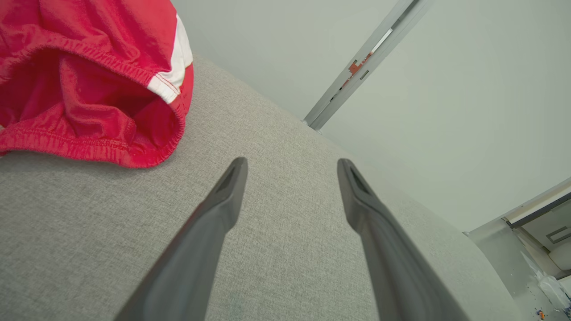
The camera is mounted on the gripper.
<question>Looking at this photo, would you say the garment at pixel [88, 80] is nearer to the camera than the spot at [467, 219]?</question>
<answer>yes</answer>
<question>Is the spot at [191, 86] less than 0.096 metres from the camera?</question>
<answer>no</answer>
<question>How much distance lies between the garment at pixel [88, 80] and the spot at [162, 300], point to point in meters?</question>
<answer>0.182 metres</answer>
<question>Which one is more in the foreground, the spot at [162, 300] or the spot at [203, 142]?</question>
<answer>the spot at [162, 300]</answer>
